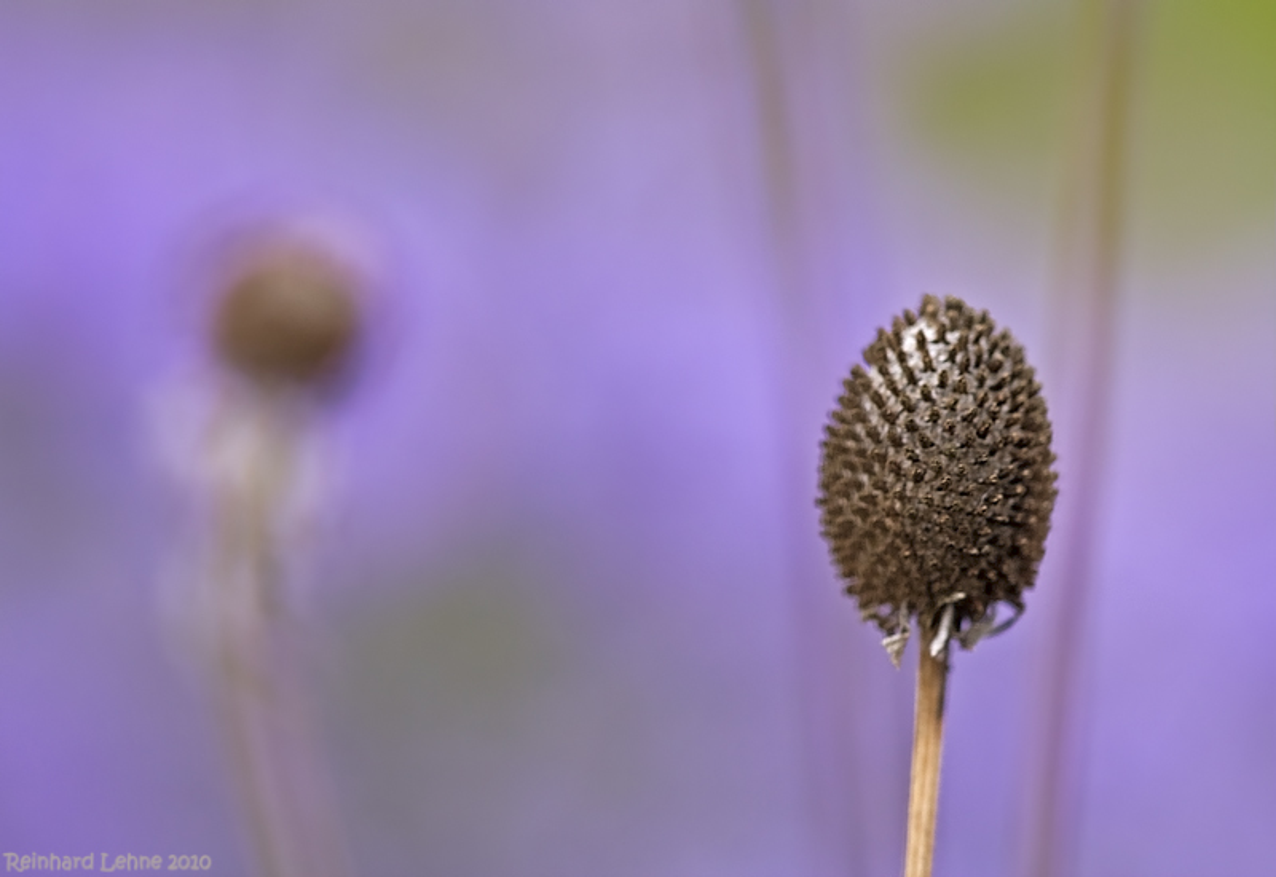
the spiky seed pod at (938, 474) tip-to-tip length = 2.0 cm
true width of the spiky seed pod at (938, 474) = 1.3 cm
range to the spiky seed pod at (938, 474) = 9.7 cm
